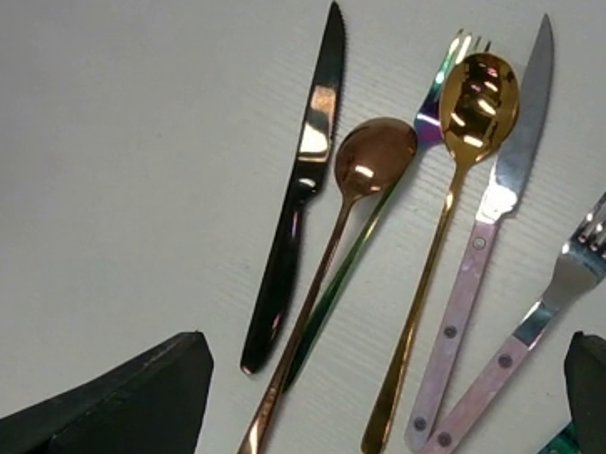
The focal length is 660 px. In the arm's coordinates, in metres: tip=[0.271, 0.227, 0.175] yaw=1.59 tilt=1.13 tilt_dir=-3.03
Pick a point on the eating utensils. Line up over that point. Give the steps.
Eating utensils: at (478, 109)
Going straight down, the gripper lands at: (461, 394)
Gap right in the image ≈ 0.015 m
Gap up in the image ≈ 0.137 m
Image right, in the arm's axes = (cos(yaw), sin(yaw)) = (cos(1.59), sin(1.59)) = (-0.019, 1.000)
Image up, in the arm's axes = (-sin(yaw), cos(yaw)) = (-1.000, -0.019)
Move = gap right × image right + gap up × image up = 0.015 × (-0.019, 1.000) + 0.137 × (-1.000, -0.019) = (-0.137, 0.012) m
Goal = tip + move = (0.271, 0.227) + (-0.137, 0.012) = (0.134, 0.239) m
Distance to move = √((-0.137)² + 0.012²) = 0.138 m
Lined up before moving (within 0.02 m)? 0.138 ≥ 0.02, so no
